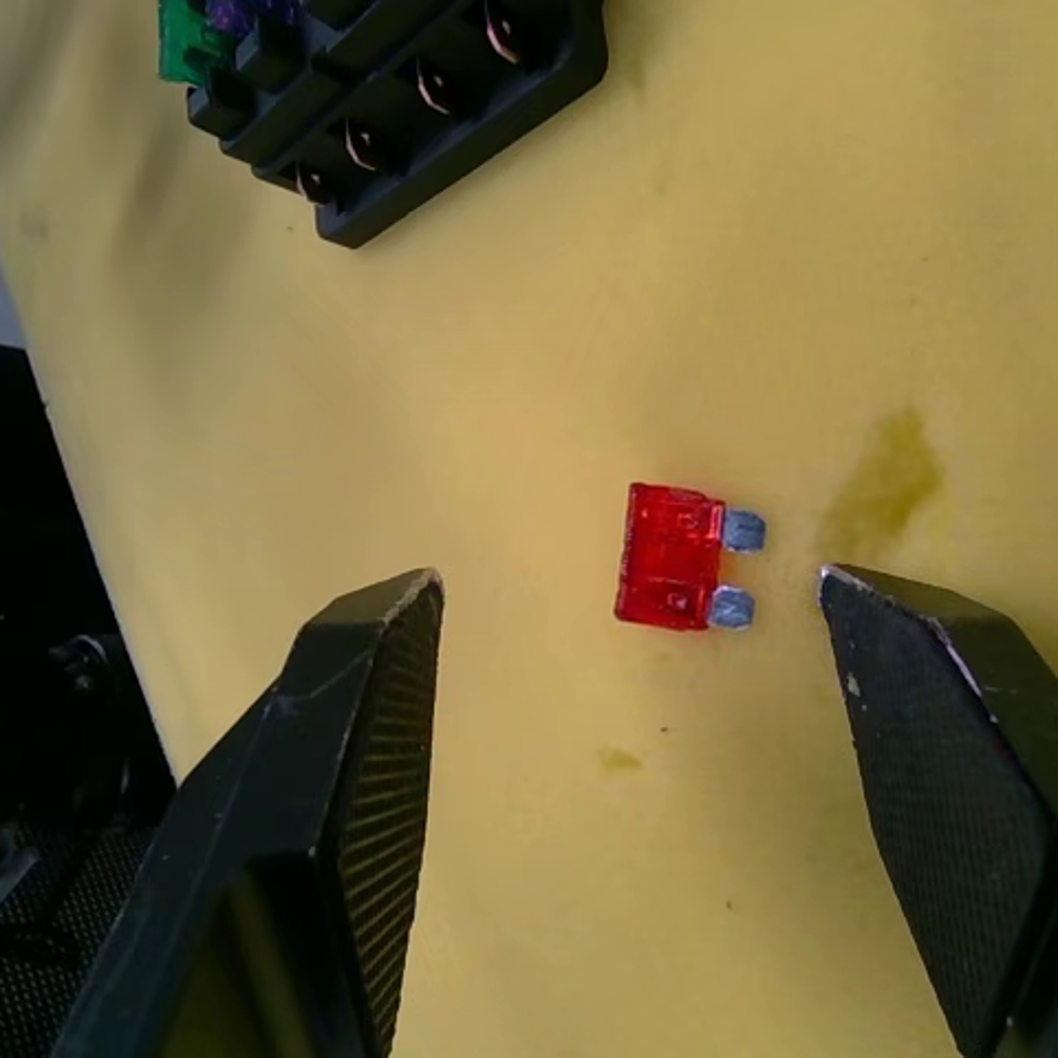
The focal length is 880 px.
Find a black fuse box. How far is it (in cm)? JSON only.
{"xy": [369, 104], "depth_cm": 14.1}
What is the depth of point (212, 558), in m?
0.204
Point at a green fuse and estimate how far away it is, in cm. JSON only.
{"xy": [192, 45], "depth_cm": 14.1}
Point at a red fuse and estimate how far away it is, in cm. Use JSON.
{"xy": [682, 530], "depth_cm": 11.1}
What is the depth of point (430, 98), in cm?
13.4
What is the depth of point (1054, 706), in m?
0.071
